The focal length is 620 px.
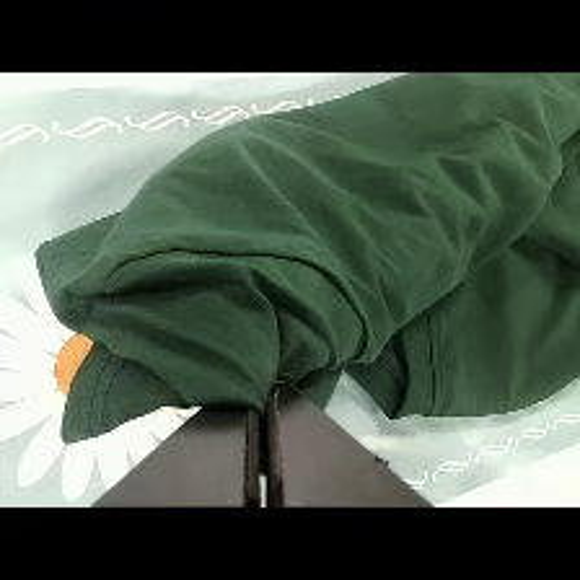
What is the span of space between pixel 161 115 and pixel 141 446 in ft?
0.54

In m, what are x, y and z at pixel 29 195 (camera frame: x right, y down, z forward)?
(-0.109, -0.047, 0.282)

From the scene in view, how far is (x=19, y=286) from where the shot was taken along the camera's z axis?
279mm

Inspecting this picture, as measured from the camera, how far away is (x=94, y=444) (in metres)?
0.29

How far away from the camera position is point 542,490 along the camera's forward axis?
41.6cm

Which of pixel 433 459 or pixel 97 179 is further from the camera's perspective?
pixel 433 459

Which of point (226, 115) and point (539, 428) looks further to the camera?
point (539, 428)

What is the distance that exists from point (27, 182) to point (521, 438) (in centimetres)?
33.7

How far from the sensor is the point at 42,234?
28.4 centimetres

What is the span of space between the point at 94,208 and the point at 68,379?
0.266 ft

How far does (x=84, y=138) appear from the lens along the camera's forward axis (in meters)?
0.29

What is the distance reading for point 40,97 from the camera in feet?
0.93

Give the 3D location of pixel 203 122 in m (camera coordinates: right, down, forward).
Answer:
(-0.034, -0.091, 0.318)

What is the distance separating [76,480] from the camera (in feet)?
0.95

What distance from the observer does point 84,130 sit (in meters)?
0.29

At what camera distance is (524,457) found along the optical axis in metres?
0.41

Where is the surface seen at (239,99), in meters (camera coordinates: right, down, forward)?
(-0.016, -0.105, 0.327)

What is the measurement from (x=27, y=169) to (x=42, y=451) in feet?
0.42

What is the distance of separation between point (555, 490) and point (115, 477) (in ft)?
0.98

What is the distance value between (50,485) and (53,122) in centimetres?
16.7
